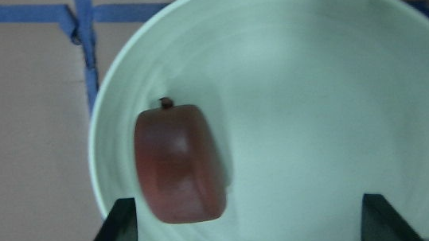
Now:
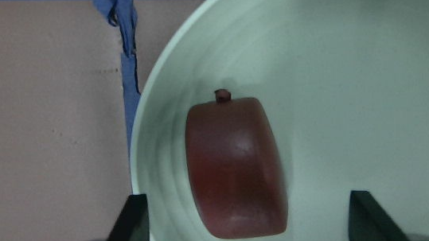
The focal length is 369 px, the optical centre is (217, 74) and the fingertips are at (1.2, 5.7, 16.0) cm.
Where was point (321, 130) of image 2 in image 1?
[256, 131]
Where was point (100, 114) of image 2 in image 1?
[68, 119]
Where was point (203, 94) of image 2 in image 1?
[153, 100]
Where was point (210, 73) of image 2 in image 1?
[158, 83]
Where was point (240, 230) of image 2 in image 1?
[180, 216]
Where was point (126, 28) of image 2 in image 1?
[88, 46]
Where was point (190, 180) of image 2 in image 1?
[138, 173]
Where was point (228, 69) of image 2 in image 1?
[173, 80]
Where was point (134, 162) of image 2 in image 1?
[93, 159]
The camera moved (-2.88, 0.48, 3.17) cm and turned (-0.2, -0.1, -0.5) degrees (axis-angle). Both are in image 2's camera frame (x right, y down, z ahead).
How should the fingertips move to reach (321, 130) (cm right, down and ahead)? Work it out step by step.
Same point in image 1: (256, 131)
Lens distortion: small
Corrected for the turn = (256, 131) rotated by (0.2, 0.1, 0.5) degrees = (256, 130)
Disparity in x = 256 - 321 = -65 px
Pixels from centre = 256 - 217 = 39 px
Depth = (focal length × move right - pixels from centre × move ahead) / disparity = (369 × (-2.88) - 39 × 3.17) / (-65) = (-1062.72 - 123.63) / (-65) = -1186.35 / (-65) = 18.3 cm
Right of the camera = (x - centre x) × depth / focal length = (321 - 217) × 18.3 / 369 = 5.2 cm
Down from the camera = (y - centre y) × depth / focal length = (130 - 74) × 18.3 / 369 = 2.8 cm
Offset = (right, down, depth) - fingertips = (5.2, 2.8, 18.3) - (1.2, 5.7, 16.0) = (4.0, -2.9, 2.3) cm
Between the fingers? no
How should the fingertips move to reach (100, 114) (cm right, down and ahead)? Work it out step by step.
Same point in image 1: (68, 119)
Lens distortion: small
Corrected for the turn = (68, 119) rotated by (0.2, 0.1, 0.5) degrees = (68, 116)
Disparity in x = 68 - 100 = -32 px
Pixels from centre = 68 - 217 = -149 px
Depth = (focal length × move right - pixels from centre × move ahead) / disparity = (369 × (-2.88) - (-149) × 3.17) / (-32) = (-1062.72 - (-472.33)) / (-32) = -590.39 / (-32) = 18.4 cm
Right of the camera = (x - centre x) × depth / focal length = (100 - 217) × 18.4 / 369 = -5.8 cm
Down from the camera = (y - centre y) × depth / focal length = (114 - 74) × 18.4 / 369 = 2.0 cm
Offset = (right, down, depth) - fingertips = (-5.8, 2.0, 18.4) - (1.2, 5.7, 16.0) = (-7.0, -3.7, 2.4) cm
Between the fingers? no
